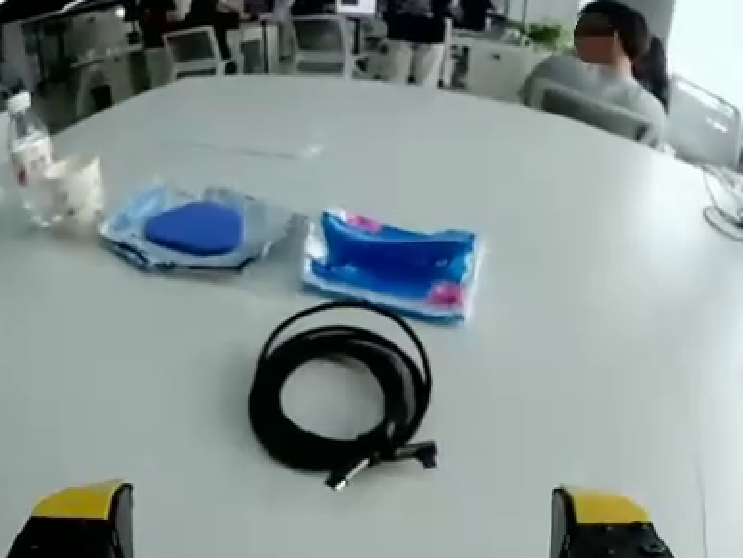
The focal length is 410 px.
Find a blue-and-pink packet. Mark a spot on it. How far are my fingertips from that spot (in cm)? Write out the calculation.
Where the fingertips would meet: pixel (368, 478), depth: about 12.8 cm
Blue-and-pink packet: pixel (391, 262), depth: about 32.4 cm
Forward = object depth - fingertip depth = 32.4 - 12.8 = 19.6 cm
Right of the fingertips: about 3.5 cm
Down from the fingertips: about -9.5 cm
Distance = sqrt(forward^2 + right^2 + down^2) = sqrt(19.6^2 + 3.5^2 + (-9.5)^2) = 22.1 cm
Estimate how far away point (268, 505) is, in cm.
19.6
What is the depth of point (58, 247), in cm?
38.2
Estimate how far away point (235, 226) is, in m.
0.372
